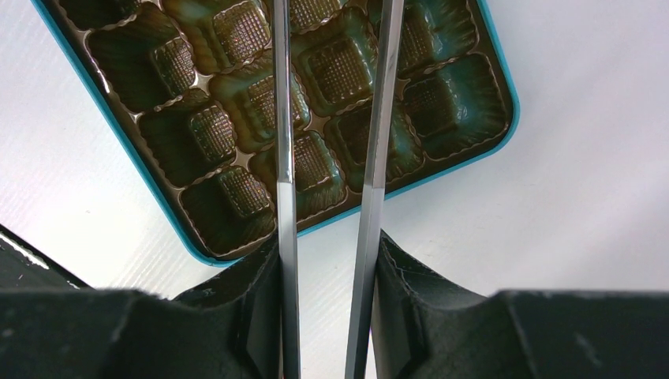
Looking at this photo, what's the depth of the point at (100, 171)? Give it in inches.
9.2
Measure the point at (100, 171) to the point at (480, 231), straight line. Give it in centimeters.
26.6
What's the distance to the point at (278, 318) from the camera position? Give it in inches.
4.1
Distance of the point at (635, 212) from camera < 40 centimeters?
Yes
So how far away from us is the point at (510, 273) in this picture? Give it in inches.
9.6
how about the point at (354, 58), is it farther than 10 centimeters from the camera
Yes
